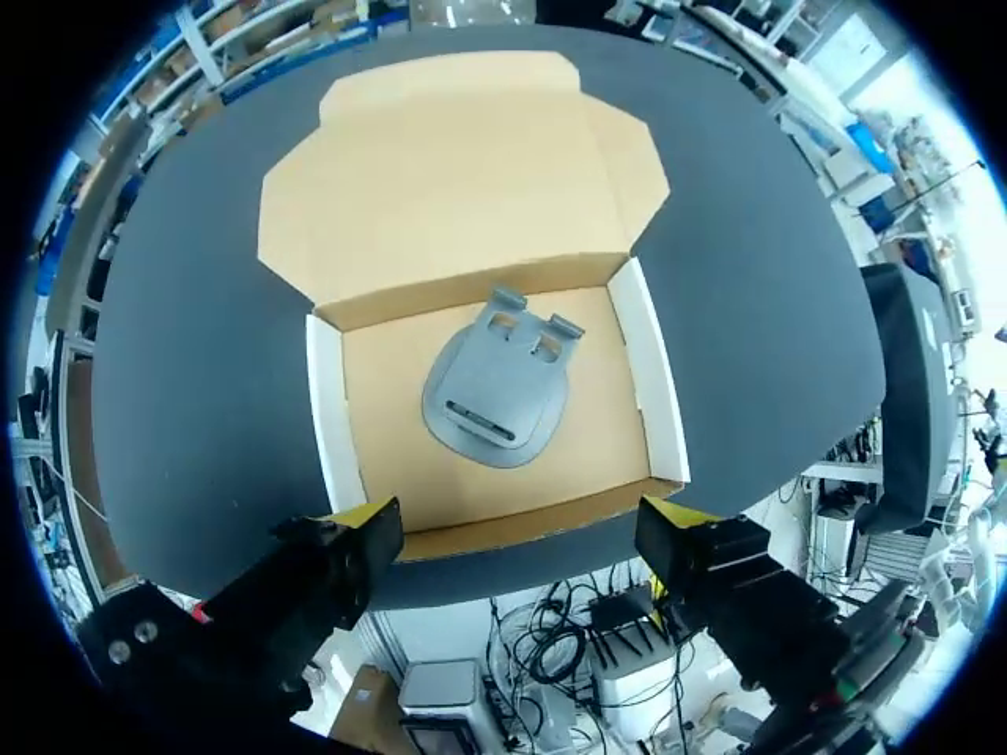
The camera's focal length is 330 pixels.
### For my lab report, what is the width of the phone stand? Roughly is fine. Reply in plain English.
0.09 m

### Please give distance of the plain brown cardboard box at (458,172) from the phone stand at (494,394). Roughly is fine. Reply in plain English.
Close to 0.14 m.

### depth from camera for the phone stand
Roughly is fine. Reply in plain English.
Close to 0.19 m.

